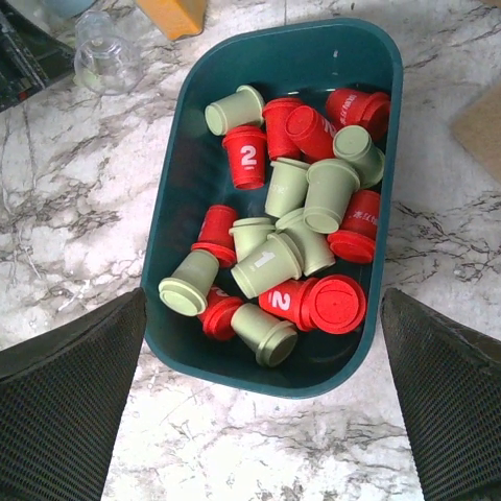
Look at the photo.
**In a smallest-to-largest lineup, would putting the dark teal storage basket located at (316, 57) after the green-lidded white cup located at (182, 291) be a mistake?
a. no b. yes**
a

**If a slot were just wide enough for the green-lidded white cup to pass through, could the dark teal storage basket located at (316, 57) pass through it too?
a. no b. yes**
a

